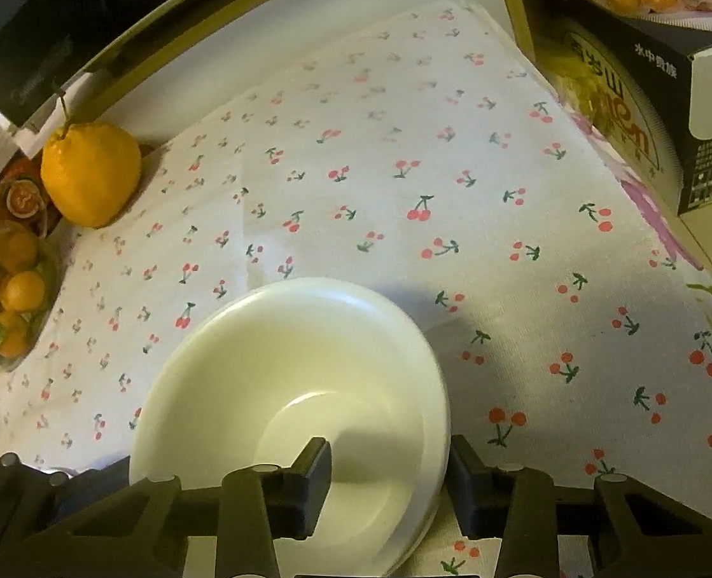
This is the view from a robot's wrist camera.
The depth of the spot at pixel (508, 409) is 17 cm.
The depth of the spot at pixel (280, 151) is 33 cm.
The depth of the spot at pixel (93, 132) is 35 cm.
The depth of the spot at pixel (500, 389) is 17 cm.
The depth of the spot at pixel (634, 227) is 18 cm.
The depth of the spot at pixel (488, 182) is 23 cm.
